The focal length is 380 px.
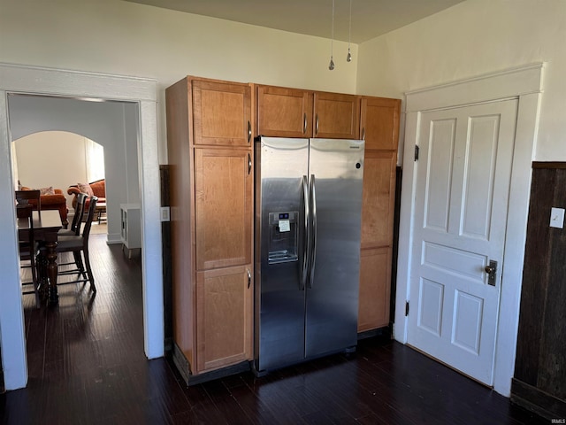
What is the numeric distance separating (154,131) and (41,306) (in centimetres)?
264

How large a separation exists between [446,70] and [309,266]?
5.91 feet

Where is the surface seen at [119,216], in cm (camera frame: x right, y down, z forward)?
(-304, 7, 708)

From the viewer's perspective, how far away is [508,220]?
2500mm

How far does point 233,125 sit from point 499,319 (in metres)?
2.23

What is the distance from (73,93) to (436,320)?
3.17m

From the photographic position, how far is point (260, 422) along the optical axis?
2.31 metres

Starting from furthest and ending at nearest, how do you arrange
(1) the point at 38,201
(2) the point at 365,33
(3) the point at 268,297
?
(1) the point at 38,201
(2) the point at 365,33
(3) the point at 268,297

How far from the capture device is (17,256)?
8.33 ft

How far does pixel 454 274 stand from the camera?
9.49 feet

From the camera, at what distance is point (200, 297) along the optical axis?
2619 millimetres

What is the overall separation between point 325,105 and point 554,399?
2424mm

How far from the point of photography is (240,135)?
2.61 m

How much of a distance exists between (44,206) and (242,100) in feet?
25.0

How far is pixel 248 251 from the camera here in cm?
276

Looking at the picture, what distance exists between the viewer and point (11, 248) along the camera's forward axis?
2.50m

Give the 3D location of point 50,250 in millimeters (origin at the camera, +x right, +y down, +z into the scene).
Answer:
(-2538, 411, 4156)

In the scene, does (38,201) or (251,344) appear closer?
(251,344)

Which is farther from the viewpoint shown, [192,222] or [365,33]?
[365,33]

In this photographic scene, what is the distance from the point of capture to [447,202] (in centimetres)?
292

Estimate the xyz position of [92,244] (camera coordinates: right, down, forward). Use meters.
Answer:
(-3.58, 0.61, 7.13)

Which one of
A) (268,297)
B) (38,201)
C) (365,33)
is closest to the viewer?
(268,297)

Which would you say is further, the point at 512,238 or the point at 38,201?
the point at 38,201
